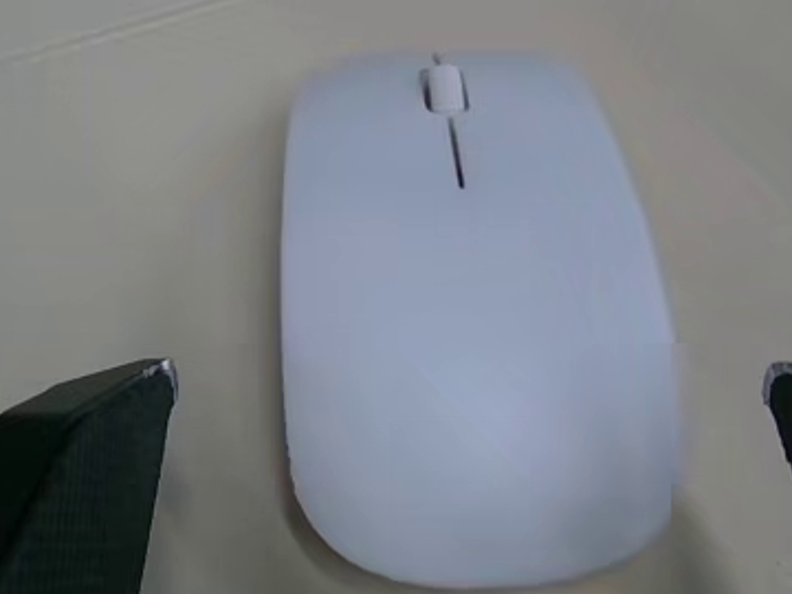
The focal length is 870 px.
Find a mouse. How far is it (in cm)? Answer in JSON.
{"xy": [465, 322], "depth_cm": 12.0}
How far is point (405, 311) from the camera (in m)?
0.122
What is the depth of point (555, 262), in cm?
12.7
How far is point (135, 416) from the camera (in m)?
0.090
